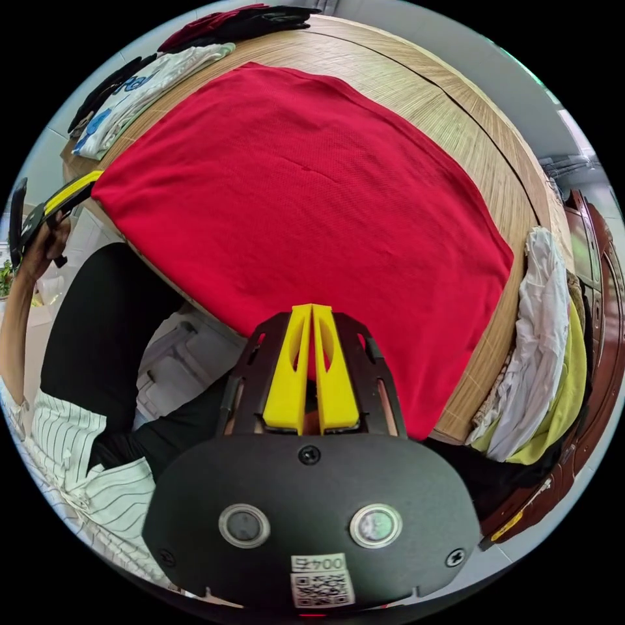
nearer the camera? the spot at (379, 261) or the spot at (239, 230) spot at (239, 230)
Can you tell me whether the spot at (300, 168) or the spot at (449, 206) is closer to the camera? spot at (300, 168)
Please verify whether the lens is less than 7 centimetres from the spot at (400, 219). No.
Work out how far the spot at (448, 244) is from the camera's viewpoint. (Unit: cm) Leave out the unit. 18.3
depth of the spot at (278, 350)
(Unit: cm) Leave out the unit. 8.6
